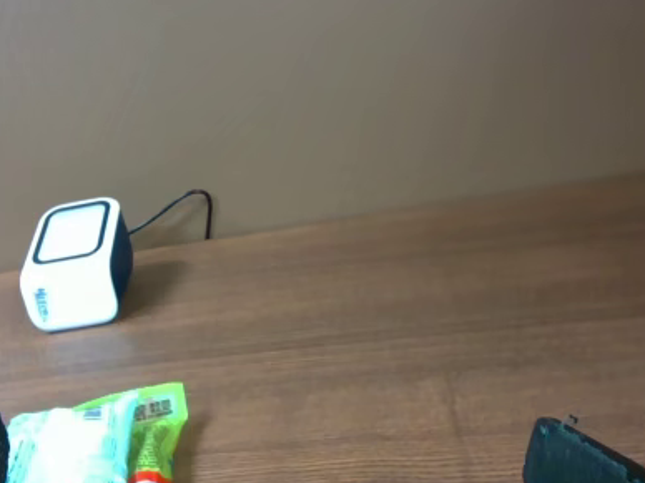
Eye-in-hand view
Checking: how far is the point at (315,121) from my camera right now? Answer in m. About 0.584 metres
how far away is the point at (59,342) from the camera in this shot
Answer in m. About 0.476 metres
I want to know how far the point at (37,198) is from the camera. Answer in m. About 0.609 metres
